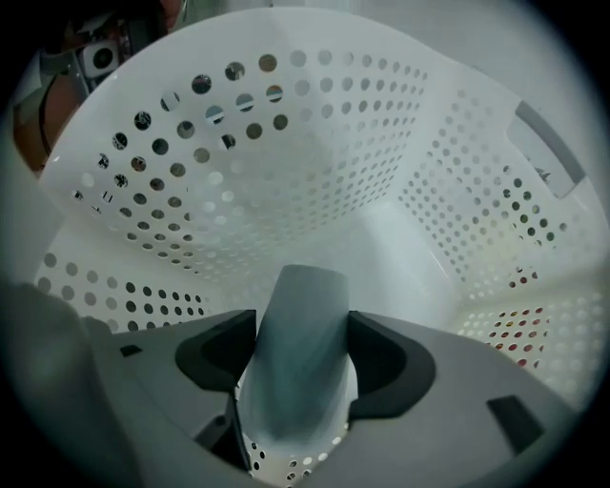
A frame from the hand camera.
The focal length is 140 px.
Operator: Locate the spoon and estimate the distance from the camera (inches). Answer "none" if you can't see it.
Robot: none
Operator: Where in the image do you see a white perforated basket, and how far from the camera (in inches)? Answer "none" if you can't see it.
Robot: x=286, y=172, 4.0 in
